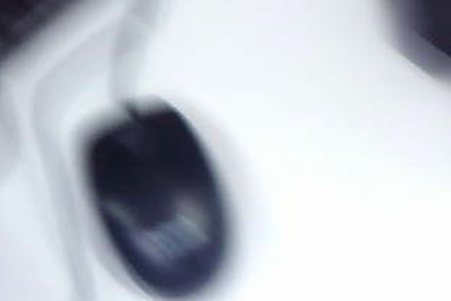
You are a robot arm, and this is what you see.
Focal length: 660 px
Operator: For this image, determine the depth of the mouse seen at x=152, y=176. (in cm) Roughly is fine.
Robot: 32
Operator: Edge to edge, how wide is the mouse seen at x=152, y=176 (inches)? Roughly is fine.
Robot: 2
